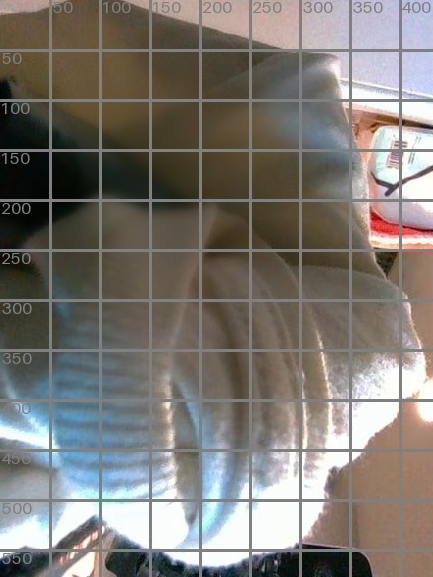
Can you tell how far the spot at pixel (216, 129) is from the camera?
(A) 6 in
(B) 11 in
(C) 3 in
(C)
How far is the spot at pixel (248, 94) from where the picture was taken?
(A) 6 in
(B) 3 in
(B)
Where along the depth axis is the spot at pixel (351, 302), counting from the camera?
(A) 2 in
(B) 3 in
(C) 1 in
(B)
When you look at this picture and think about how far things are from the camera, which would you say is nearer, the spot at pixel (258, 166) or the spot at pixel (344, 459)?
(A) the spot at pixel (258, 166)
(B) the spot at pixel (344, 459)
(B)
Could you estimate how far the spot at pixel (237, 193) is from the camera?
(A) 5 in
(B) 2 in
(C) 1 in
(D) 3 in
(D)
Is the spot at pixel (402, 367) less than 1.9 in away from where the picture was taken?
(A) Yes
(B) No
(B)
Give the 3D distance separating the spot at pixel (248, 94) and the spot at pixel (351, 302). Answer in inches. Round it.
2 in
